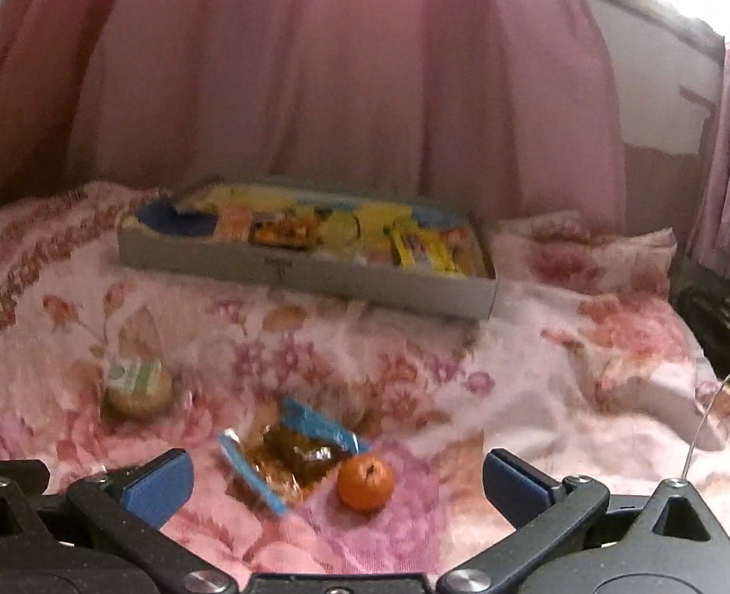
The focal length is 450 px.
From the camera's point of view, how much farther is point (438, 194) than the shallow grey box at (309, 278)?
13.1 inches
What's the depth to point (155, 268)?
15.2 inches
How far away does the small orange at (365, 482) sit from the point where this was shot?
10.1 inches
Which is nearest the camera out of the green label at (139, 386) and point (118, 144)?
The green label at (139, 386)
Need depth of point (569, 35) from the camera.
17.5 inches
Given point (440, 95) and point (538, 562), return the one closer to the camera.
Point (538, 562)
